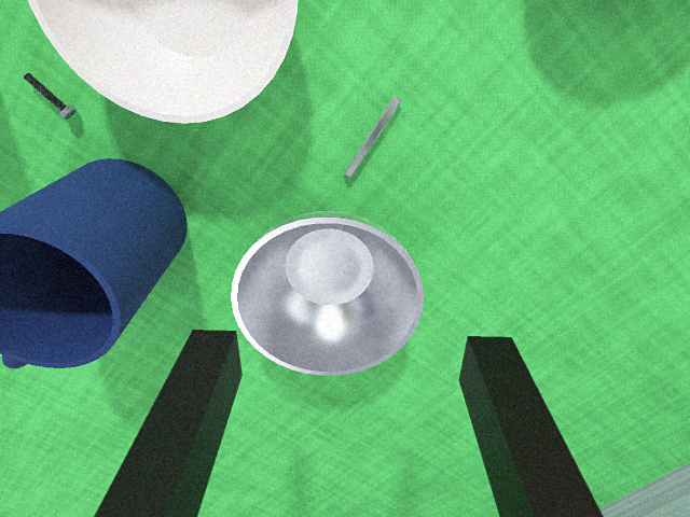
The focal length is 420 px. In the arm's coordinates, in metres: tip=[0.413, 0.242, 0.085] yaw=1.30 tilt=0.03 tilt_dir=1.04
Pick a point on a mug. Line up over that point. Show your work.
Mug: pixel (106, 237)
Spot straight below the gripper: (346, 221)
Gap right in the picture ≈ -0.098 m
Gap up in the picture ≈ 0.015 m, ignoring height (the point only appears below the landing spot because of the viewpoint)
Picture right, in the arm's axes = (cos(yaw), sin(yaw)) = (cos(1.30), sin(1.30)) = (0.267, 0.964)
Picture up, in the arm's axes = (-sin(yaw), cos(yaw)) = (-0.964, 0.267)
Move = gap right · picture right + gap up · picture up = -0.098 · (0.267, 0.964) + 0.015 · (-0.964, 0.267) = (-0.041, -0.090) m
Goal = tip + move = (0.413, 0.242) + (-0.041, -0.090) = (0.372, 0.152) m
Length of the move = √((-0.041)² + (-0.090)²) = 0.099 m
Lined up before moving (within 0.02 m)? 0.099 ≥ 0.02, so no
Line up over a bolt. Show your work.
Bolt: pixel (51, 97)
Spot straight below the gripper: (346, 221)
Gap right in the picture ≈ -0.143 m
Gap up in the picture ≈ 0.059 m
Picture right, in the arm's axes = (cos(yaw), sin(yaw)) = (cos(1.30), sin(1.30)) = (0.267, 0.964)
Picture up, in the arm's axes = (-sin(yaw), cos(yaw)) = (-0.964, 0.267)
Move = gap right · picture right + gap up · picture up = -0.143 · (0.267, 0.964) + 0.059 · (-0.964, 0.267) = (-0.095, -0.122) m
Goal = tip + move = (0.413, 0.242) + (-0.095, -0.122) = (0.318, 0.120) m
Length of the move = √((-0.095)² + (-0.122)²) = 0.155 m
Lined up before moving (within 0.02 m)? 0.155 ≥ 0.02, so no
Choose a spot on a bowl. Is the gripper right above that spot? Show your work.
Bowl: pixel (327, 294)
Spot straight below the gripper: (346, 221)
Gap right in the picture ≈ -0.011 m
Gap up in the picture ≈ -0.055 m
Picture right, in the arm's axes = (cos(yaw), sin(yaw)) = (cos(1.30), sin(1.30)) = (0.267, 0.964)
Picture up, in the arm's axes = (-sin(yaw), cos(yaw)) = (-0.964, 0.267)
Move = gap right · picture right + gap up · picture up = -0.011 · (0.267, 0.964) + (-0.055) · (-0.964, 0.267) = (0.050, -0.025) m
Goal = tip + move = (0.413, 0.242) + (0.050, -0.025) = (0.463, 0.217) m
Length of the move = √(0.050² + (-0.025)²) = 0.056 m
Lined up (within 0.02 m)? 0.056 ≥ 0.02, so no
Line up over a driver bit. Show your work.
Driver bit: pixel (372, 135)
Spot straight below the gripper: (346, 221)
Gap right in the picture ≈ 0.013 m
Gap up in the picture ≈ 0.043 m
Picture right, in the arm's axes = (cos(yaw), sin(yaw)) = (cos(1.30), sin(1.30)) = (0.267, 0.964)
Picture up, in the arm's axes = (-sin(yaw), cos(yaw)) = (-0.964, 0.267)
Move = gap right · picture right + gap up · picture up = 0.013 · (0.267, 0.964) + 0.043 · (-0.964, 0.267) = (-0.038, 0.024) m
Goal = tip + move = (0.413, 0.242) + (-0.038, 0.024) = (0.375, 0.266) m
Length of the move = √((-0.038)² + 0.024²) = 0.045 m
Lined up before moving (within 0.02 m)? 0.045 ≥ 0.02, so no
